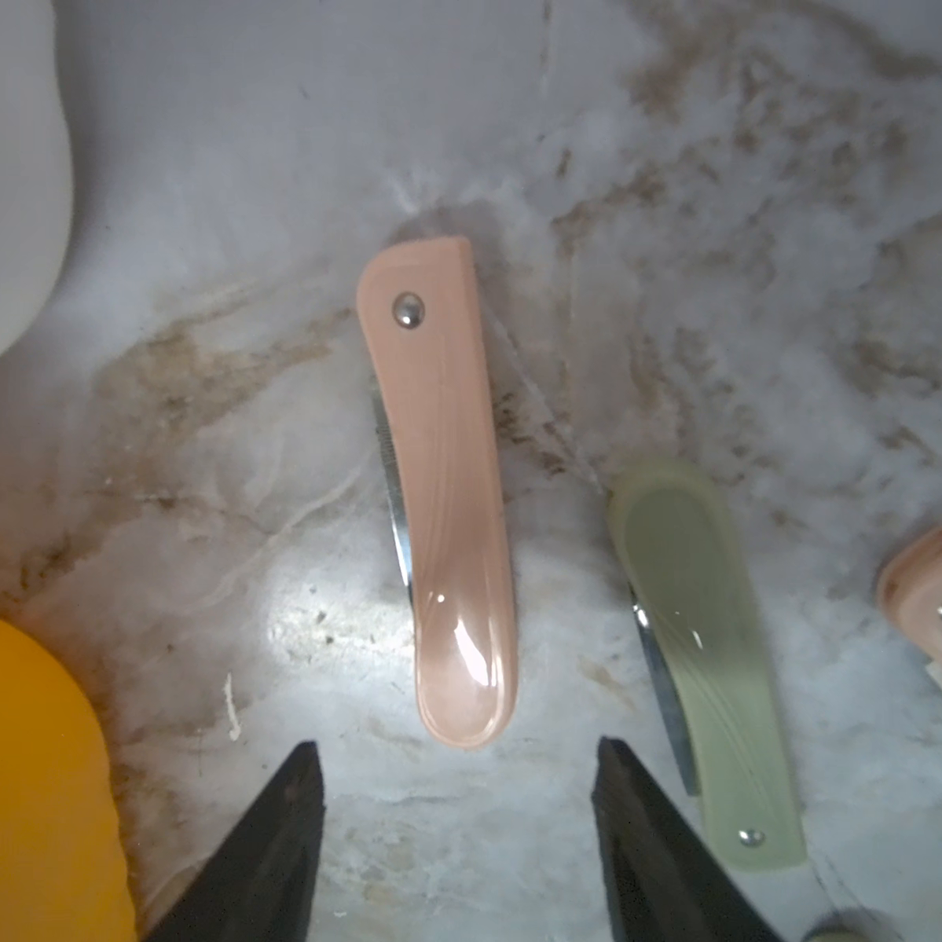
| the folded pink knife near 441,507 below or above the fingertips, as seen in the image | Above. |
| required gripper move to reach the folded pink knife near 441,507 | Left: 0.5 cm, then up: 3.3 cm, then forward: 3.1 cm. |
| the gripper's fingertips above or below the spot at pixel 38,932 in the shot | Above. |
